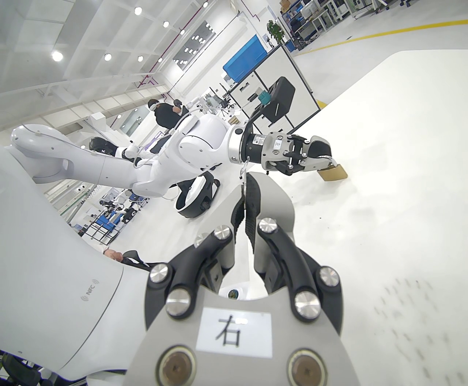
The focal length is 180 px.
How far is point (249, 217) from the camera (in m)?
0.11
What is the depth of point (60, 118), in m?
3.53
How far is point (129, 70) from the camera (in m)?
4.80
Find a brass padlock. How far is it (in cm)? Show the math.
Position in the image: (335, 172)
Edges: (322, 178), (344, 170)
Size in the image = √((344 − 322)² + (178 − 170)²) = 23 px
Physical size ≈ 4.1 cm
Distance = focal length × physical size / size in the image = 180 × 4.1 / 23 = 32.1 cm
